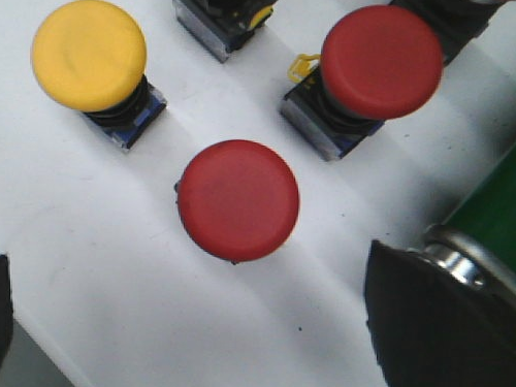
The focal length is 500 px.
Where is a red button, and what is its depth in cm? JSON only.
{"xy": [238, 192], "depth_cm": 15.5}
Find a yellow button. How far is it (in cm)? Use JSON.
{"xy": [89, 44], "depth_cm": 16.3}
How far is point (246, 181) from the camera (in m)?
0.155
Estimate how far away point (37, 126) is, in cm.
23.5
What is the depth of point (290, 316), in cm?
21.9
